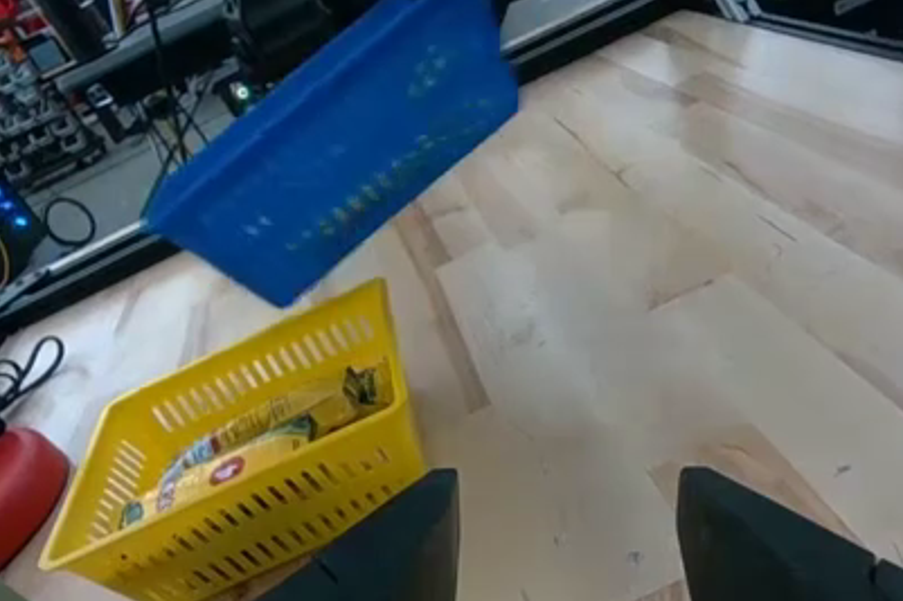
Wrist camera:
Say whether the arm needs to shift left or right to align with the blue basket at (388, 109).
Left, that's it.
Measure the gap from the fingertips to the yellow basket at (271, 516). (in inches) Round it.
Distance is 8 inches.
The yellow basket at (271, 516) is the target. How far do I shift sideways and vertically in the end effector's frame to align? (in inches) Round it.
Go 4 inches to the left and 4 inches down.
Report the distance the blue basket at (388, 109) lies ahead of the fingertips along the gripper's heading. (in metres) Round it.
0.18 metres.
